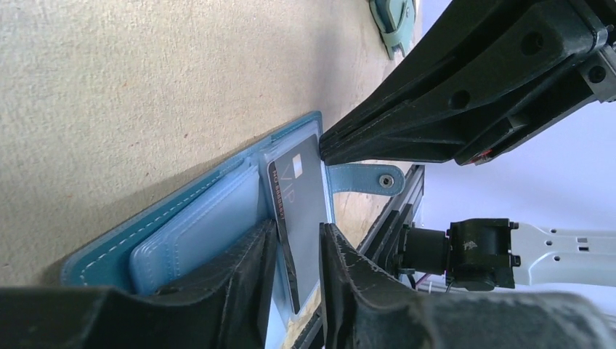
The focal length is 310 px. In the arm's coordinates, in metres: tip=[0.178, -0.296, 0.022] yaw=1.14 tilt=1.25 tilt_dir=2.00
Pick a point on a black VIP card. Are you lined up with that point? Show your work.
Black VIP card: pixel (293, 171)
Where the gripper would land, going straight down: (284, 226)
Gap right in the picture ~ 0.008 m
Gap up in the picture ~ 0.026 m
Picture right, in the arm's axes = (cos(yaw), sin(yaw)) = (cos(1.14), sin(1.14)) = (0.418, 0.909)
Picture up, in the arm's axes = (-sin(yaw), cos(yaw)) = (-0.909, 0.418)
Move = gap right * picture right + gap up * picture up = 0.008 * (0.418, 0.909) + 0.026 * (-0.909, 0.418) = (-0.020, 0.018) m
New position = tip + move = (0.178, -0.296) + (-0.020, 0.018) = (0.158, -0.278) m
Length of the move = sqrt((-0.020)**2 + 0.018**2) = 0.027 m
Lined up (within 0.02 m)? 0.027 >= 0.02, so no
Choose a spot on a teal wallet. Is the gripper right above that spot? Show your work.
Teal wallet: pixel (187, 228)
Where the gripper would land, going straight down: (284, 226)
Gap right in the picture ~ -0.057 m
Gap up in the picture ~ 0.008 m
Picture right, in the arm's axes = (cos(yaw), sin(yaw)) = (cos(1.14), sin(1.14)) = (0.418, 0.909)
Picture up, in the arm's axes = (-sin(yaw), cos(yaw)) = (-0.909, 0.418)
Move = gap right * picture right + gap up * picture up = -0.057 * (0.418, 0.909) + 0.008 * (-0.909, 0.418) = (-0.031, -0.048) m
New position = tip + move = (0.178, -0.296) + (-0.031, -0.048) = (0.147, -0.344) m
Length of the move = sqrt((-0.031)**2 + (-0.048)**2) = 0.057 m
Lined up (within 0.02 m)? 0.057 >= 0.02, so no
